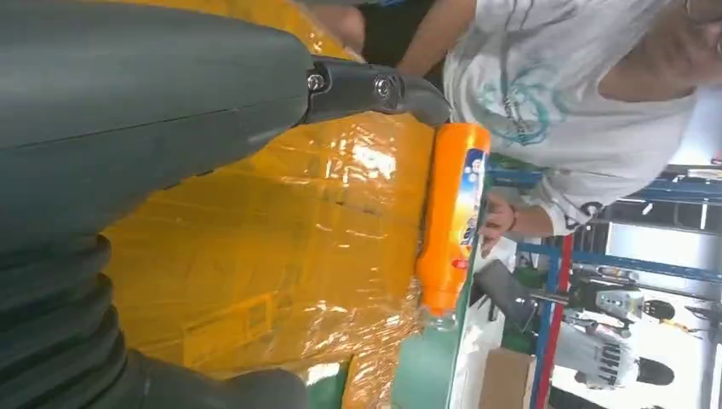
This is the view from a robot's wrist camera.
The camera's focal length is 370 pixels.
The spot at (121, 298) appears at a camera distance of 192mm.
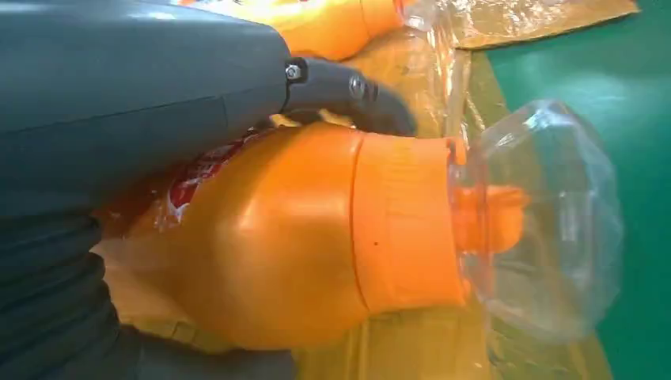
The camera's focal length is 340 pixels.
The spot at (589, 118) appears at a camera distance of 177mm.
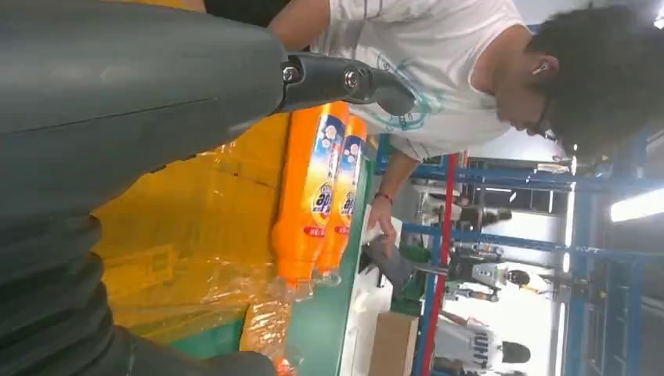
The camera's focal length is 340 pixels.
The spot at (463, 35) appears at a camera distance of 565mm.
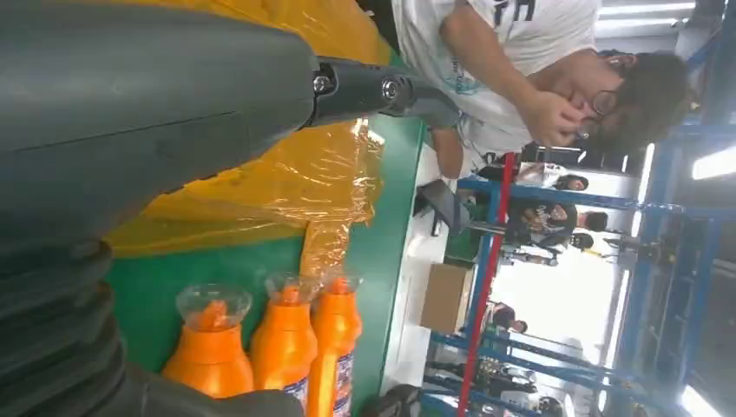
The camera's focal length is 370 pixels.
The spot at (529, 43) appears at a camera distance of 786mm.
